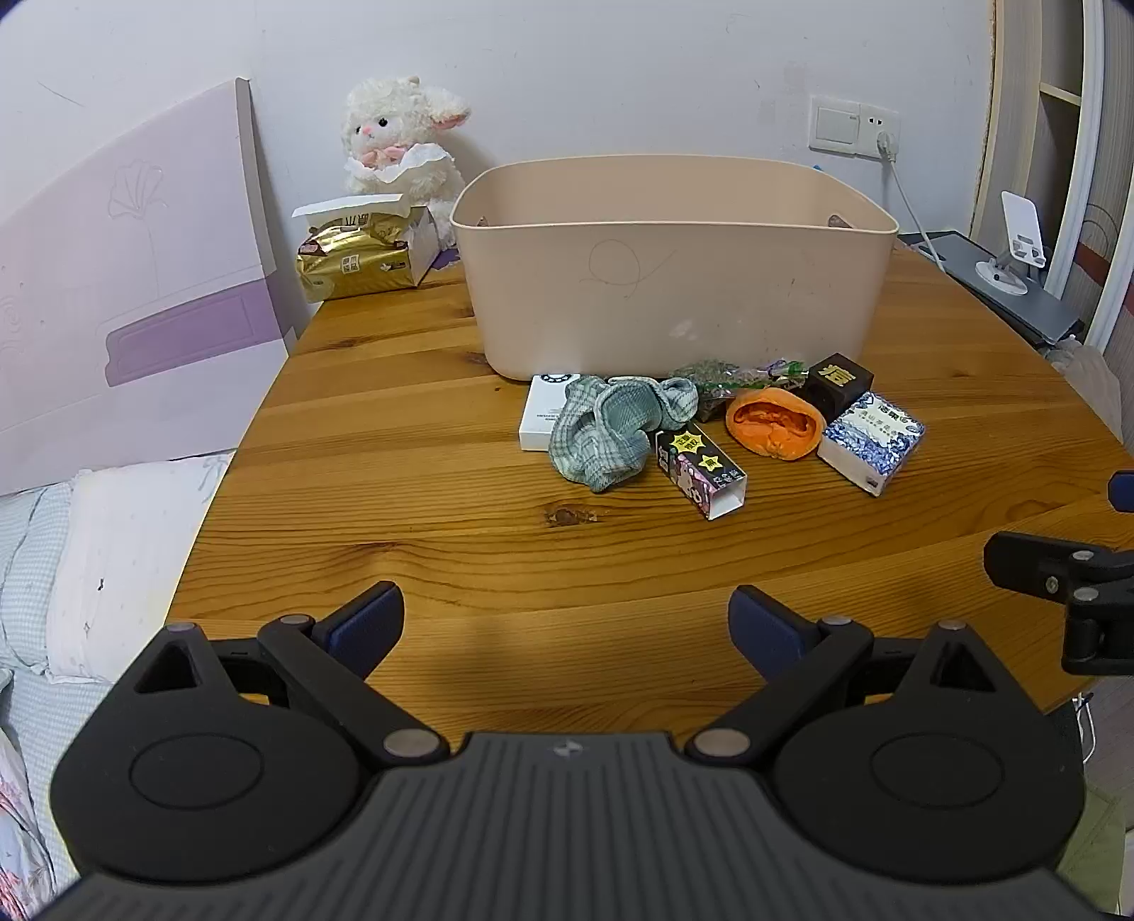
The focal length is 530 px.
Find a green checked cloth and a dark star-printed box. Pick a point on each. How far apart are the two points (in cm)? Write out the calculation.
Green checked cloth: pixel (609, 432), depth ≈ 26.2 cm
Dark star-printed box: pixel (699, 470), depth ≈ 26.6 cm
Difference in the image plane ≈ 5.0 cm
Depth difference = 26.6 - 26.2 = 0.4 cm
Total distance = sqrt(difference in the image plane^2 + depth difference^2) = sqrt(5.0^2 + 0.4^2) = 5.0 cm
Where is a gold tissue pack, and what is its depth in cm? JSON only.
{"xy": [357, 256], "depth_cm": 49.1}
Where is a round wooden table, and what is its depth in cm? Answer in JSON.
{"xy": [461, 567], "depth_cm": 26.3}
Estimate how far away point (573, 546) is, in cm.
26.8
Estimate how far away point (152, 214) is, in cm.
51.9
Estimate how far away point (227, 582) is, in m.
0.261
